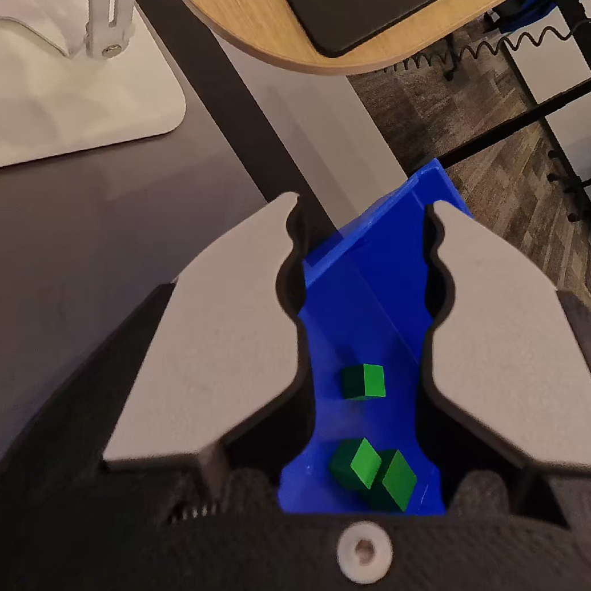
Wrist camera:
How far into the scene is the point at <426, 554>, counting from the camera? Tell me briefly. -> It's 5.3 centimetres away.
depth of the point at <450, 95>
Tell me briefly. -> Around 261.1 centimetres.
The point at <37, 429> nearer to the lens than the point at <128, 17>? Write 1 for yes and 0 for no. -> 1
